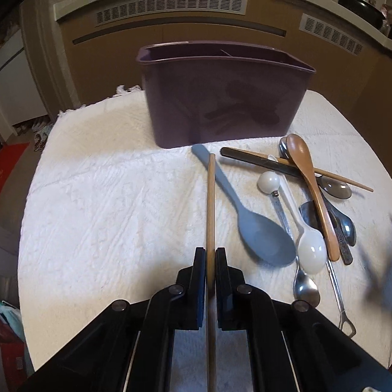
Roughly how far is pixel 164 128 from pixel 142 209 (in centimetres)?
8.7

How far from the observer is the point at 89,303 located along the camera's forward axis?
12.1cm

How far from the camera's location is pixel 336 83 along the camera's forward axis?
50.0 cm

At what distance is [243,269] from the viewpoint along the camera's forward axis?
141 millimetres

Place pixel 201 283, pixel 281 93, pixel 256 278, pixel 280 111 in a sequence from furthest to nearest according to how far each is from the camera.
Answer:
pixel 280 111
pixel 281 93
pixel 256 278
pixel 201 283

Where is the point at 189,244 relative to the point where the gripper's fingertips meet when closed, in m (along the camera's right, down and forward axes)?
(-0.016, -0.001, 0.024)

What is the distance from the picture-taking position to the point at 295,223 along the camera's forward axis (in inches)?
6.38

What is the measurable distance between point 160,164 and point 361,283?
0.854 ft

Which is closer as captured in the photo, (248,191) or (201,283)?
(201,283)

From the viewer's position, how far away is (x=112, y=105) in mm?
271

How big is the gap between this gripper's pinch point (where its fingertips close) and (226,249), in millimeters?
26

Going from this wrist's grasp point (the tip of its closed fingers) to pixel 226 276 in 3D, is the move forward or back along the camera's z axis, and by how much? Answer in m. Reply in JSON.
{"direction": "back", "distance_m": 0.044}

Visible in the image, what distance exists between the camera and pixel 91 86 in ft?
2.330

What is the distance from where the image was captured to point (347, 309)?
11.0cm

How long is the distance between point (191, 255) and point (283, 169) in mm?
128

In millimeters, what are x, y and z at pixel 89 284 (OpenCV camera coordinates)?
(-95, 75, 130)

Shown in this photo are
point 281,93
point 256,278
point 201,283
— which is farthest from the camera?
point 281,93

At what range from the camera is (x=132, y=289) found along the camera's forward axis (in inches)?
5.15

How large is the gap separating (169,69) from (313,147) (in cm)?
21.6

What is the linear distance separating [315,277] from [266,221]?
2.88 inches

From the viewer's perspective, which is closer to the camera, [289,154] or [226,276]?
[226,276]

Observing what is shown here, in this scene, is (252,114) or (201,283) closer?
(201,283)

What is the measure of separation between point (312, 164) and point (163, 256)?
7.07 inches

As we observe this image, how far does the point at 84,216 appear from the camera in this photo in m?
0.165

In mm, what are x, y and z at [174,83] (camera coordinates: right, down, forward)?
(-20, -99, 142)

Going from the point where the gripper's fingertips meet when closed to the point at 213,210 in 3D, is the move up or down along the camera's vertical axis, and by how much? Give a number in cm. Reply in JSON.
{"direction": "up", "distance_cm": 2.9}

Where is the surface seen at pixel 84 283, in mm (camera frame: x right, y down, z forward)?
(-102, 76, 130)
